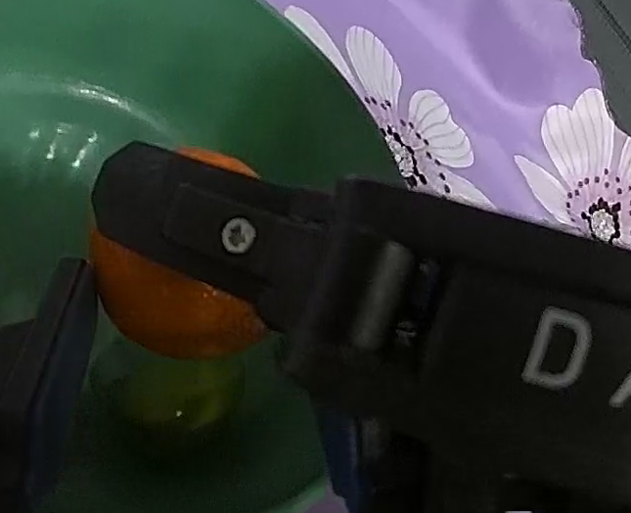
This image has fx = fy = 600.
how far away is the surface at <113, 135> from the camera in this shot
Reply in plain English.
9.1 in from the camera.
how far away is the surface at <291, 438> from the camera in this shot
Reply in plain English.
6.1 in from the camera.
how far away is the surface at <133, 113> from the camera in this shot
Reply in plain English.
9.4 in from the camera.
